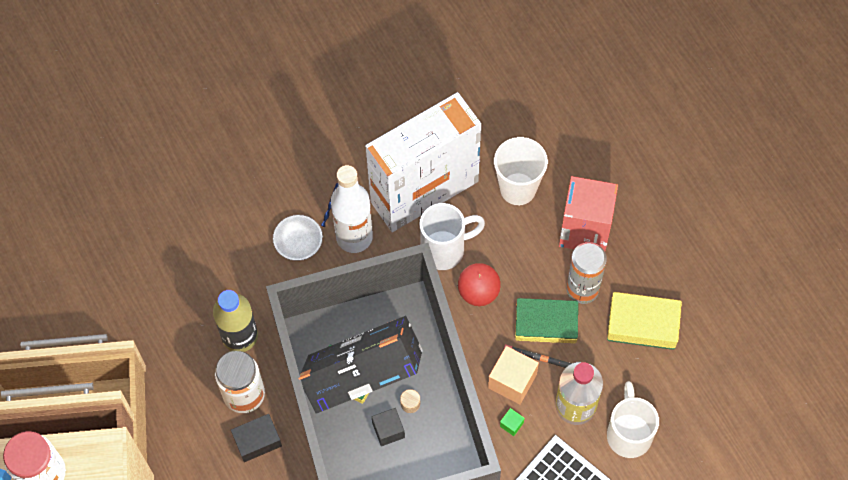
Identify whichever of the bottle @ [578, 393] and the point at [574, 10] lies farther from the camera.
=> the point at [574, 10]
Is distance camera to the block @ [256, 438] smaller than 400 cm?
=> yep
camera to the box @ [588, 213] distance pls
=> 260 cm
